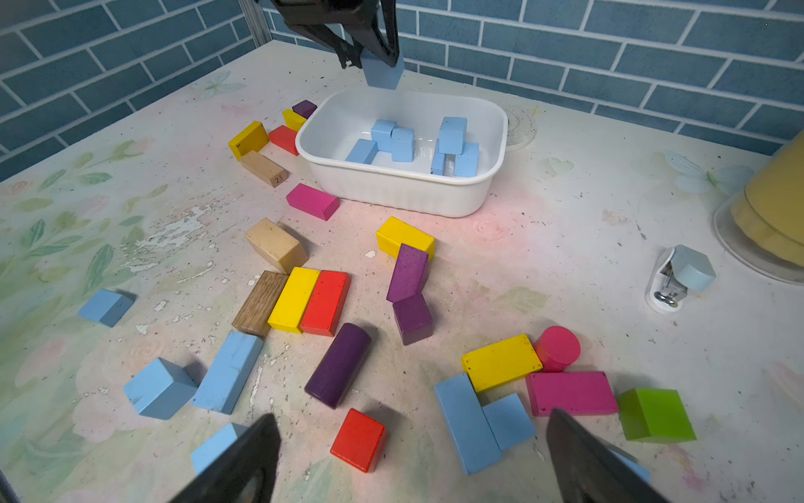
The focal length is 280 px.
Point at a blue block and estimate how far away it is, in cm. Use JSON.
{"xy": [216, 397], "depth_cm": 22.9}
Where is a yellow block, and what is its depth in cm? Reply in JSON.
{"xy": [506, 360], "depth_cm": 23.6}
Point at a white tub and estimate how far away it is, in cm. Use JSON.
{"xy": [386, 182], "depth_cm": 32.1}
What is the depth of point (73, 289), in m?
0.308
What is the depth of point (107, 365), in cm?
26.1
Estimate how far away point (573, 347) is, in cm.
22.6
